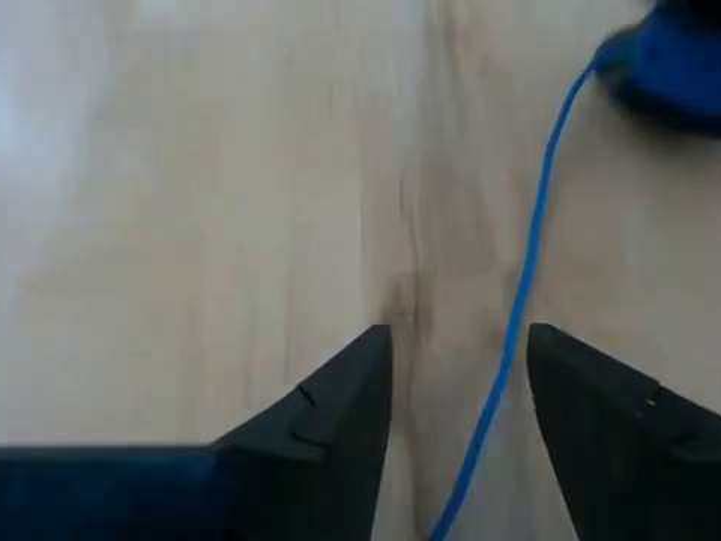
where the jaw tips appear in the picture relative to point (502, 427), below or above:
Above.
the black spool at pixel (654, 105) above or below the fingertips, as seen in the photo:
Above.
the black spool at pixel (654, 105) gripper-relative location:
7 centimetres to the right, 5 centimetres up, 7 centimetres forward.
